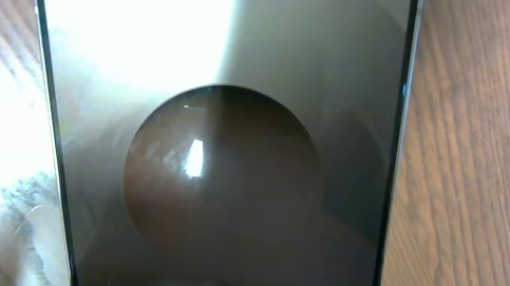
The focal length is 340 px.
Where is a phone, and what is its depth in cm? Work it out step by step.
Pixel: (227, 101)
Edges: (60, 189), (391, 189)
Size in pixels = 391 - 60 = 331 px
Actual size ≈ 7.8 cm
Distance = focal length × actual size / size in pixels = 340 × 7.8 / 331 = 8.0 cm
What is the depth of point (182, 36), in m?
0.072
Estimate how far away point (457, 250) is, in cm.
30.9
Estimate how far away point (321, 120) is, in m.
0.077
